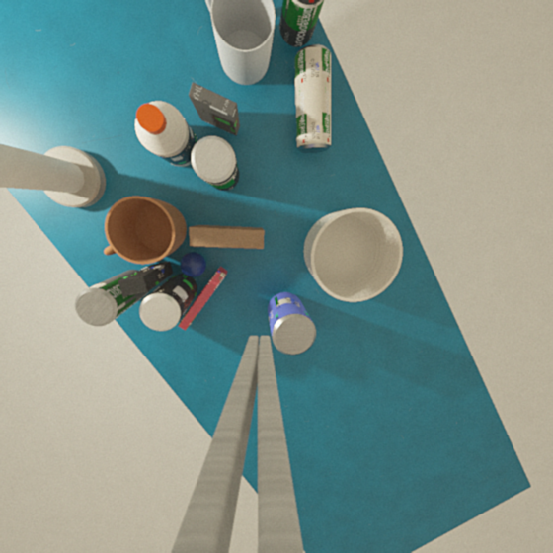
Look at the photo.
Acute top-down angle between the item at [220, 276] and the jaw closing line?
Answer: Approximately 52 deg
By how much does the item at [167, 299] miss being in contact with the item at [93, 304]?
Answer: Approximately 2.8 cm
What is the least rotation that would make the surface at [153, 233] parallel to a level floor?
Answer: Approximately 0 deg
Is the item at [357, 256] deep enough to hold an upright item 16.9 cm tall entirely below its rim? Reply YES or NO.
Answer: NO
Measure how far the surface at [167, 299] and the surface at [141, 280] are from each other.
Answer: Approximately 4.2 cm
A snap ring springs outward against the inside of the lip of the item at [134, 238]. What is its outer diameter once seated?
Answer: Approximately 8.7 cm
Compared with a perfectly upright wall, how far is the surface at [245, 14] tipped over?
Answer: Approximately 1 deg
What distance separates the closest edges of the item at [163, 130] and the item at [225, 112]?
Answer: Approximately 2.2 cm
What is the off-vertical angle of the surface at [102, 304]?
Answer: Approximately 90 deg
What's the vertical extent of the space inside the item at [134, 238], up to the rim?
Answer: Approximately 8.7 cm
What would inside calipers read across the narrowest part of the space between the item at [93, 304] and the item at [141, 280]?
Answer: Approximately 0.9 cm
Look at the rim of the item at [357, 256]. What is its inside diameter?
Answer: Approximately 13.7 cm
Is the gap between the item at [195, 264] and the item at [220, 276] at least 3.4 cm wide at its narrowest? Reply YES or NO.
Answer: NO
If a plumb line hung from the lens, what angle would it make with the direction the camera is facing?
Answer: Approximately 14 deg
